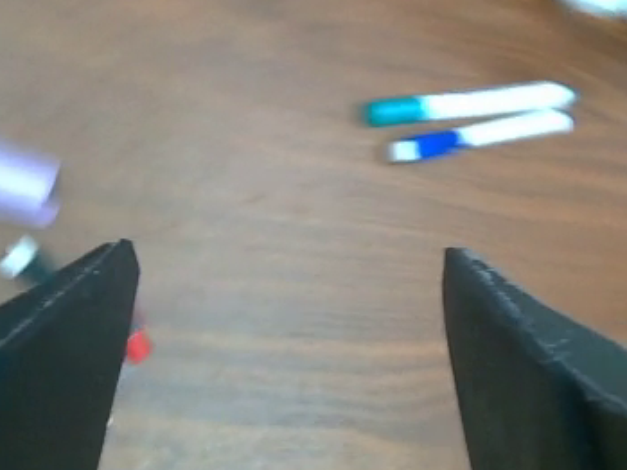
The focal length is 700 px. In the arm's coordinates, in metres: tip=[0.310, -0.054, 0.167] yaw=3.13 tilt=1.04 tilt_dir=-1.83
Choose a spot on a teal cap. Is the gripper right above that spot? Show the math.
Teal cap: at (405, 110)
Spot straight below the gripper: (157, 253)
Offset right in the image: about 0.111 m
Offset up in the image: about 0.067 m
Image right, in the arm's axes = (cos(yaw), sin(yaw)) = (cos(3.13), sin(3.13)) = (-1.000, 0.012)
Image up, in the arm's axes = (-sin(yaw), cos(yaw)) = (-0.012, -1.000)
Move = offset right * image right + offset up * image up = 0.111 * (-1.000, 0.012) + 0.067 * (-0.012, -1.000) = (-0.112, -0.066) m
Goal = tip + move = (0.310, -0.054) + (-0.112, -0.066) = (0.198, -0.120) m
Length of the move = sqrt((-0.112)^2 + (-0.066)^2) = 0.130 m
Lined up (within 0.02 m)? 0.130 >= 0.02, so no
